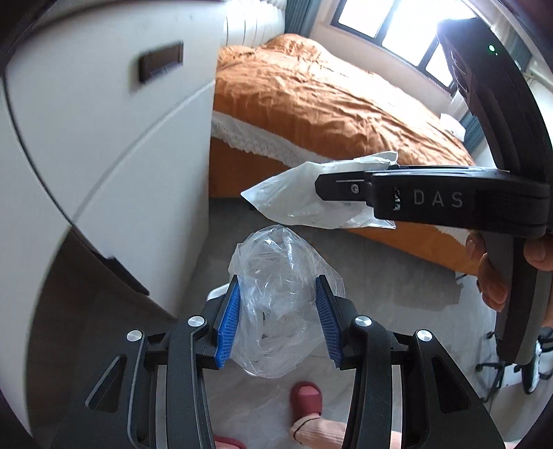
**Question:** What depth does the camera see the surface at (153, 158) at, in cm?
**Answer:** Depth: 22.3 centimeters.

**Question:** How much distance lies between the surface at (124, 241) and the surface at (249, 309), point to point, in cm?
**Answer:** Somewhere around 19.9 centimeters.

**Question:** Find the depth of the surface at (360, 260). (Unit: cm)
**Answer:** That's 92.5 centimeters.

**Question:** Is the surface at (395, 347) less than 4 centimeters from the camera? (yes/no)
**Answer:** no

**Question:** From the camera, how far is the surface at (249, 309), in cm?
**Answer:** 10.7 centimeters from the camera.

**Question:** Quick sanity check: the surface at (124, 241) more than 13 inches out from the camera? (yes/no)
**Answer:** no

